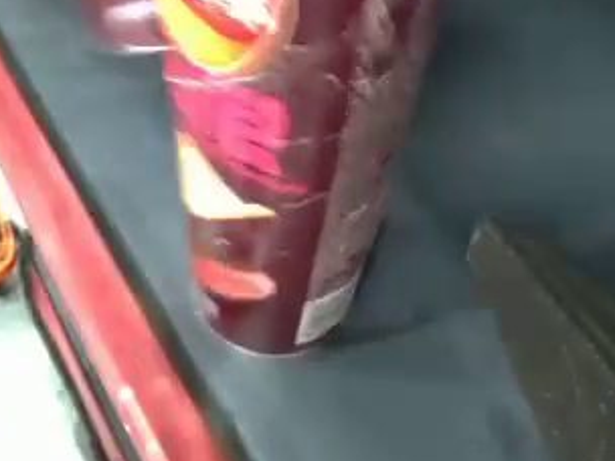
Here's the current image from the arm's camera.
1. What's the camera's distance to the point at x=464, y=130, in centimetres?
Around 31.1cm.
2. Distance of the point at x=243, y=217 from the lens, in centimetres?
The camera is 17.9cm from the point at x=243, y=217.
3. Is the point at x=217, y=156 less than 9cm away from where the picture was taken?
no
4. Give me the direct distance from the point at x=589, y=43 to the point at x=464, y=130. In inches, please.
Just about 3.1in.
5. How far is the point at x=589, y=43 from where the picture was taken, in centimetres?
Approximately 33.8cm.
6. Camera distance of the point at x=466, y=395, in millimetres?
It's 245mm away.
